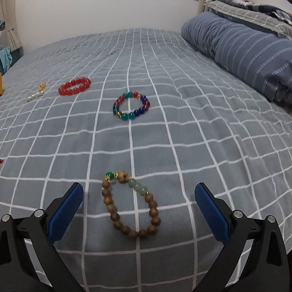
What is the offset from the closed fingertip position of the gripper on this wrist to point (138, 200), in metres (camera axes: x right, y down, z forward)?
(-0.003, 0.014, -0.008)

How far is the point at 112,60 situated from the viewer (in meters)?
0.415

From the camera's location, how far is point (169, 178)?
13.8 cm

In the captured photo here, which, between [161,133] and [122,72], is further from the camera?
[122,72]

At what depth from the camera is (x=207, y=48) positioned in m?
0.514

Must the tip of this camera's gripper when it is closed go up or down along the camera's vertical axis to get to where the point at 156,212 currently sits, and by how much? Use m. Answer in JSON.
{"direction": "down", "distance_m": 0.020}

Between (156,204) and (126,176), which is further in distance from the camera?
(126,176)

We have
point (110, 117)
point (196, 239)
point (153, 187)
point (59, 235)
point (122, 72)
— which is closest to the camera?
point (59, 235)

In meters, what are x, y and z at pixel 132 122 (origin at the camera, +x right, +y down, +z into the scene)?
(-0.018, -0.033, 0.188)

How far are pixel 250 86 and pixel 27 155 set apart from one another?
548 mm

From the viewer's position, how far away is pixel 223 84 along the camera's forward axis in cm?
27.5

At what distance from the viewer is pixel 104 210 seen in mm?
112

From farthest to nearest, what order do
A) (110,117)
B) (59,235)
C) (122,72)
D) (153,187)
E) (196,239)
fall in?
(122,72) > (110,117) > (153,187) > (196,239) > (59,235)

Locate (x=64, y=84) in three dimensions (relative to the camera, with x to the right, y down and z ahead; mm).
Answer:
(-188, -143, 260)

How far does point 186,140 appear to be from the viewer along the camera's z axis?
0.566 feet

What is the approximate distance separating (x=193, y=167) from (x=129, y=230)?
95 millimetres

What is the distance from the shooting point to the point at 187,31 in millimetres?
630

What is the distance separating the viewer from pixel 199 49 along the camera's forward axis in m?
0.614

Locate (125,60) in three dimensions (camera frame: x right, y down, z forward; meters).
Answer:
(-0.071, -0.301, 0.414)

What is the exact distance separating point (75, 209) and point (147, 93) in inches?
8.42

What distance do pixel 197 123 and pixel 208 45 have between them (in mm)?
590

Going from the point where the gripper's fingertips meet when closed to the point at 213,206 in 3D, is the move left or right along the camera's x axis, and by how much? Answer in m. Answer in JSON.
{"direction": "right", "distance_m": 0.050}

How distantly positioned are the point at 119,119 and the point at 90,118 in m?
0.044

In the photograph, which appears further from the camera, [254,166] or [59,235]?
[254,166]

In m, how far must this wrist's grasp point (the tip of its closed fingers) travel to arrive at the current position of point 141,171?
0.018

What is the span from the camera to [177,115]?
0.662 ft

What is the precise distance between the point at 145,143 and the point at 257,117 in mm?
242
